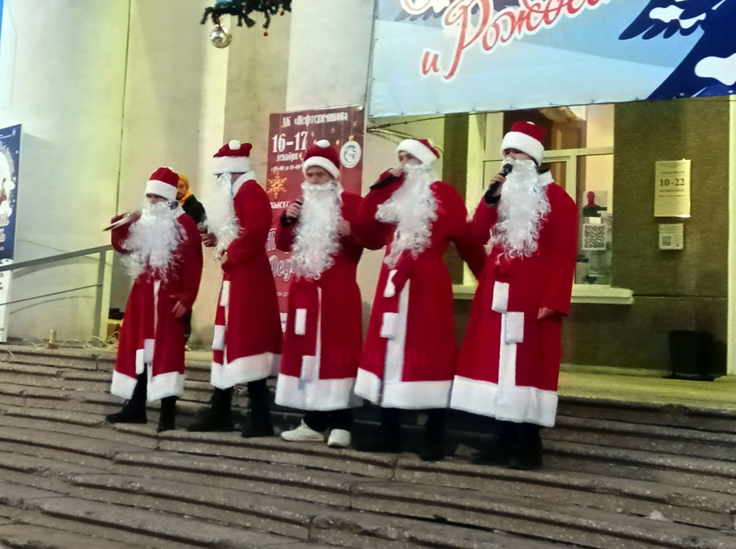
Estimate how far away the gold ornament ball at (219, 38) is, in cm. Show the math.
Edges: (220, 25), (220, 48)
Physical size ≈ 21.0 cm
Size in pixels = 48 - 25 = 23 px
Focal length ≈ 840 px
Depth = focal length * physical size / size in pixels = 840 * 21.0 / 23 = 767.0 cm
